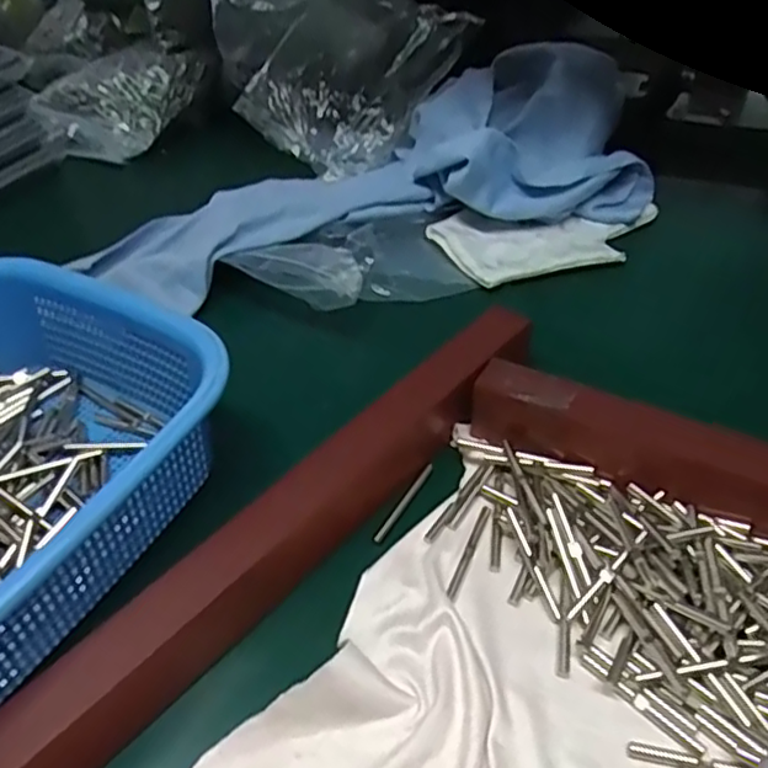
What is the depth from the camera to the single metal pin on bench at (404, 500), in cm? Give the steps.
Edge pixels: (431, 464), (375, 543)
Real size across the view ~ 4.9 cm
Apparent size = sqrt((431 - 375)**2 + (543 - 464)**2) = 97 px
Focal length ~ 720 px
Distance = focal length * real size / apparent size = 720 * 4.9 / 97 = 36.4 cm
